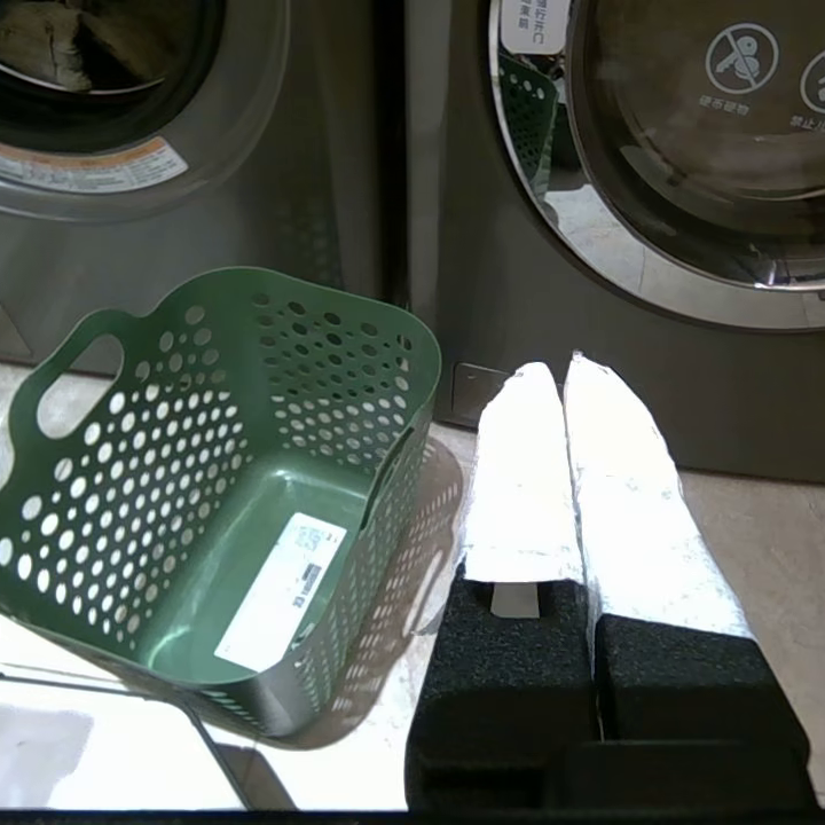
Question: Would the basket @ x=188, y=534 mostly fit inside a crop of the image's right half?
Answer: no

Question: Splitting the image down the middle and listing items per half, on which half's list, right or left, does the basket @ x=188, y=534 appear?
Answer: left

